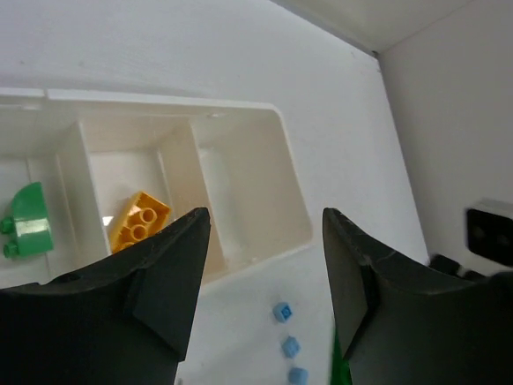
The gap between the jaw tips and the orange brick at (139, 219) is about 0.173 metres.
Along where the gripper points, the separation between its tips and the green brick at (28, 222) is 0.037 metres.
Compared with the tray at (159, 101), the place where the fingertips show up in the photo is lower.
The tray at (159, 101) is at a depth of 0.247 metres.
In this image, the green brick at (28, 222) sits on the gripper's left.
